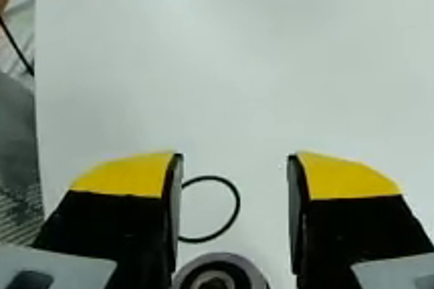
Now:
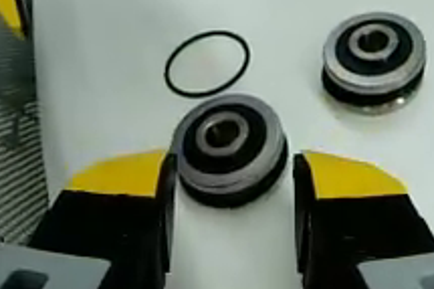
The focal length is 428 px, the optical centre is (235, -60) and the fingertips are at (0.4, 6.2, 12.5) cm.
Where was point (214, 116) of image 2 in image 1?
[206, 273]
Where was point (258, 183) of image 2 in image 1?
out of view
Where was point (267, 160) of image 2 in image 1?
out of view
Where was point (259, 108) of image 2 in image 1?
[246, 268]
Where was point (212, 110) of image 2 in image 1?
[205, 266]
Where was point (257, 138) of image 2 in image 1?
out of view
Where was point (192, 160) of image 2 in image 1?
out of view
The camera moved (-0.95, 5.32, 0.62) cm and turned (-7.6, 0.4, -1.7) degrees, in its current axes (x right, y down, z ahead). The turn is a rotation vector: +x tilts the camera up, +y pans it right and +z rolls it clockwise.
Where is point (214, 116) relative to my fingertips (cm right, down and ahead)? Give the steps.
Same point in image 1: (206, 273)
Lens distortion: too large to triangulate
Estimated depth ≈ 15.0 cm
Right of the camera ≈ -0.8 cm
Down from the camera ≈ 6.5 cm
From the fingertips = (right, down, depth) − fingertips = (-0.8, 6.5, 15.0) − (0.4, 6.2, 12.5) = (-1.2, 0.3, 2.5) cm
If I closed now, would that point be between the fingertips? no
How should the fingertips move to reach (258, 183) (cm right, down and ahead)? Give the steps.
Same point in image 1: out of view, so can't triangulate
Estimated depth ≈ 12.8 cm
Right of the camera ≈ 0.8 cm
Down from the camera ≈ 8.2 cm
From the fingertips = (right, down, depth) − fingertips = (0.8, 8.2, 12.8) − (0.4, 6.2, 12.5) = (0.4, 2.0, 0.3) cm
If I closed now, would that point be between the fingertips? no
